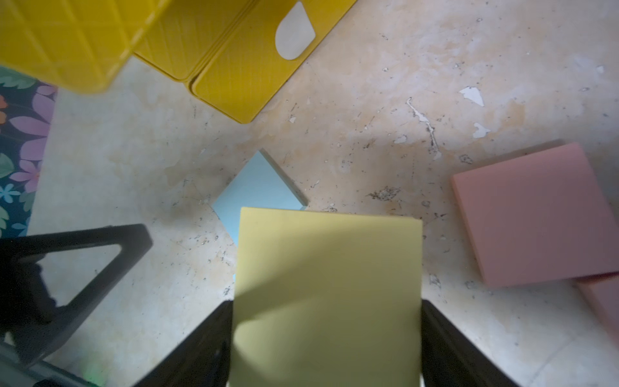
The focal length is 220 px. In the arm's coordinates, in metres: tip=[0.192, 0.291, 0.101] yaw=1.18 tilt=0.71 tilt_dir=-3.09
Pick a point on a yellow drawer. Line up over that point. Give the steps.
Yellow drawer: pixel (246, 73)
Spot straight below the gripper: (320, 311)
Offset right in the picture ~ -0.087 m
Offset up in the picture ~ 0.159 m
Picture right, in the arm's axes = (cos(yaw), sin(yaw)) = (cos(1.18), sin(1.18)) = (0.381, 0.925)
Picture up, in the arm's axes = (-sin(yaw), cos(yaw)) = (-0.925, 0.381)
Move = offset right * picture right + offset up * picture up = -0.087 * (0.381, 0.925) + 0.159 * (-0.925, 0.381) = (-0.180, -0.020) m
New position = tip + move = (0.192, 0.291) + (-0.180, -0.020) = (0.012, 0.271) m
Length of the move = sqrt((-0.180)**2 + (-0.020)**2) = 0.181 m
Already lined up (within 0.02 m)? 0.181 >= 0.02, so no
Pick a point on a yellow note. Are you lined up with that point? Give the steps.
Yellow note: pixel (327, 317)
Spot straight below the gripper: (320, 311)
Offset right in the picture ~ 0.008 m
Offset up in the picture ~ 0.003 m
Picture right, in the arm's axes = (cos(yaw), sin(yaw)) = (cos(1.18), sin(1.18)) = (0.381, 0.925)
Picture up, in the arm's axes = (-sin(yaw), cos(yaw)) = (-0.925, 0.381)
Move = offset right * picture right + offset up * picture up = 0.008 * (0.381, 0.925) + 0.003 * (-0.925, 0.381) = (0.000, 0.009) m
New position = tip + move = (0.192, 0.291) + (0.000, 0.009) = (0.192, 0.300) m
Length of the move = sqrt(0.000**2 + 0.009**2) = 0.009 m
Lined up (within 0.02 m)? 0.009 < 0.02, so yes
